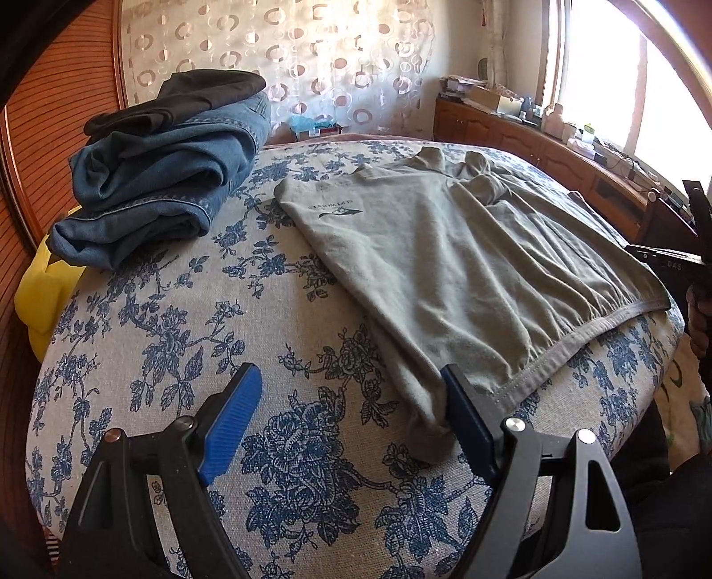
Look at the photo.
The z-distance from the camera to the blue-flowered bedspread @ (178,334) is 131 millimetres.
The distance from the camera to the grey pants @ (445,267) is 158 millimetres.
In camera coordinates, pixel (168,104) has a depth of 134 millimetres.
